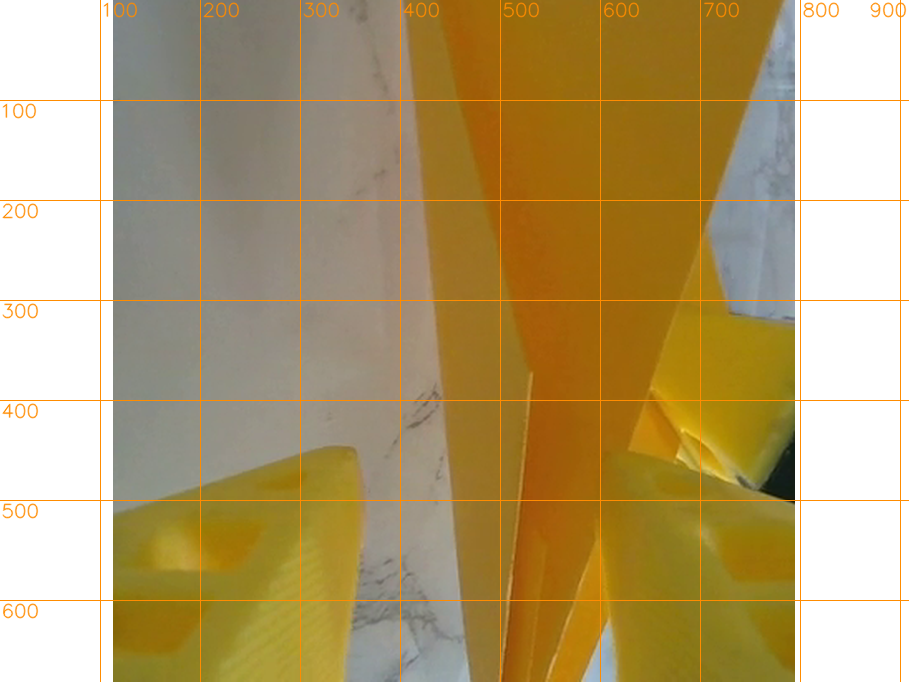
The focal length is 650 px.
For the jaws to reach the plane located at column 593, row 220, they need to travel 2 cm to the right, 3 cm up and 2 cm forward.
